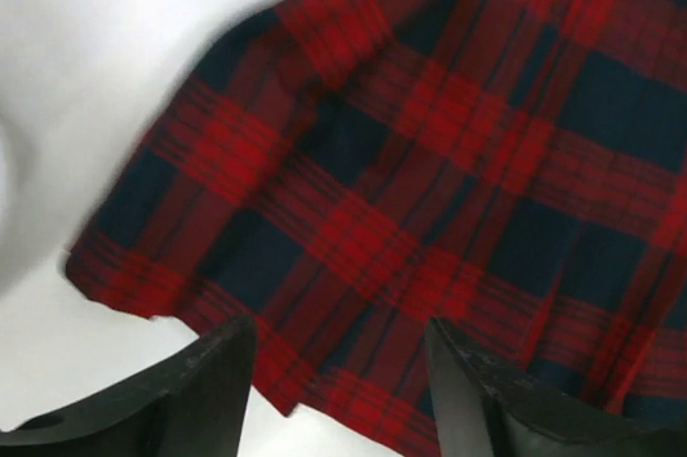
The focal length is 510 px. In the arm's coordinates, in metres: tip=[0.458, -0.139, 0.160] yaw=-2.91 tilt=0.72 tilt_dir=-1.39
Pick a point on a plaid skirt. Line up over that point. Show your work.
Plaid skirt: pixel (508, 146)
Where the gripper would land: (335, 258)
Error right in the picture ≈ 0.091 m
Error up in the picture ≈ 0.058 m
Picture right, in the arm's axes = (cos(yaw), sin(yaw)) = (cos(-2.91), sin(-2.91)) = (-0.973, -0.230)
Picture up, in the arm's axes = (-sin(yaw), cos(yaw)) = (0.230, -0.973)
Move = error right × picture right + error up × picture up = 0.091 × (-0.973, -0.230) + 0.058 × (0.230, -0.973) = (-0.075, -0.077) m
New position = tip + move = (0.458, -0.139) + (-0.075, -0.077) = (0.383, -0.216) m
Distance to move = √((-0.075)² + (-0.077)²) = 0.107 m
Lined up before moving (within 0.02 m)? 0.107 ≥ 0.02, so no
